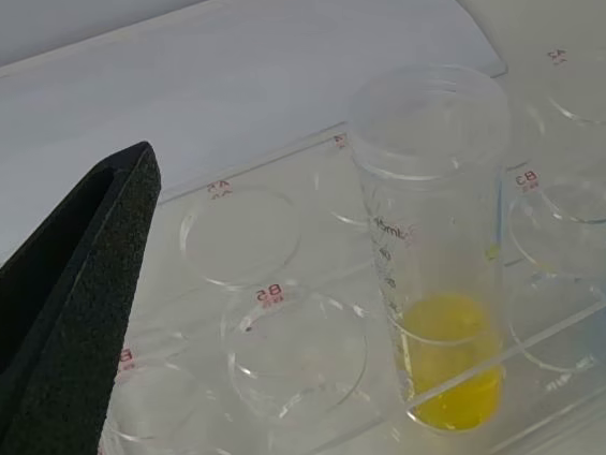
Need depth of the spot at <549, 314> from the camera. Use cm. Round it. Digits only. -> 23
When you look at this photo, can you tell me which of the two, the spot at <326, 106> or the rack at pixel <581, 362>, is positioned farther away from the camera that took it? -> spot at <326, 106>
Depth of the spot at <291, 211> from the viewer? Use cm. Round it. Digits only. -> 27
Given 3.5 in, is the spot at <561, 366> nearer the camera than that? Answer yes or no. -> No.
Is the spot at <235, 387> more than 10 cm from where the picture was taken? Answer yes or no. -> Yes.
